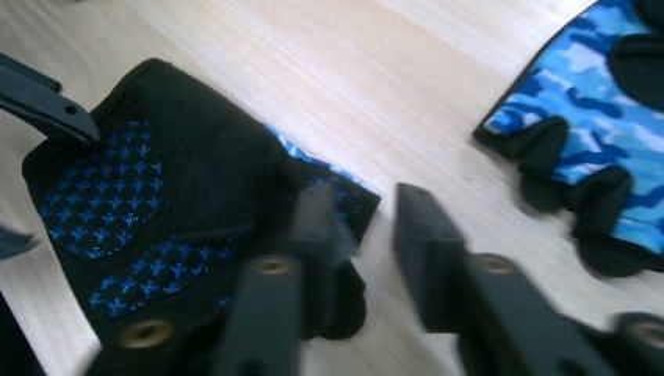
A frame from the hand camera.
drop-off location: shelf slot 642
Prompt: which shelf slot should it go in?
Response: slot 642

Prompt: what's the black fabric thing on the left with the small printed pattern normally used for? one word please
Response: protection

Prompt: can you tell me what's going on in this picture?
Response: a gripper is over a pale wooden surface with two black and blue gloves lying on it, one palm side up and the other showing a camo pattern.

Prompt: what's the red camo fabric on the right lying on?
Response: it's blue camo, not red, and it's on a pale wooden surface

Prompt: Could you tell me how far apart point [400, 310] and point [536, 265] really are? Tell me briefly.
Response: Looks like 4.6 centimeters.

